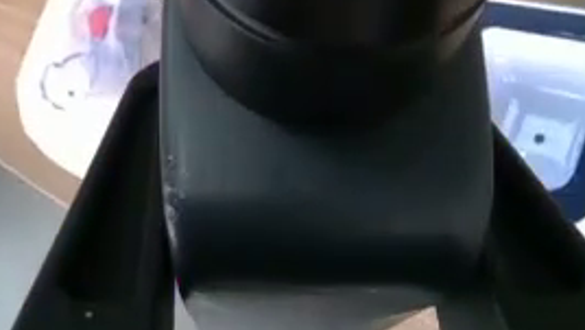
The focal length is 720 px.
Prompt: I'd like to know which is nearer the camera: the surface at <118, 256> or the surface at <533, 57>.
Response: Comparing the surface at <118, 256> and the surface at <533, 57>, the smaller distance from the camera belongs to the surface at <118, 256>.

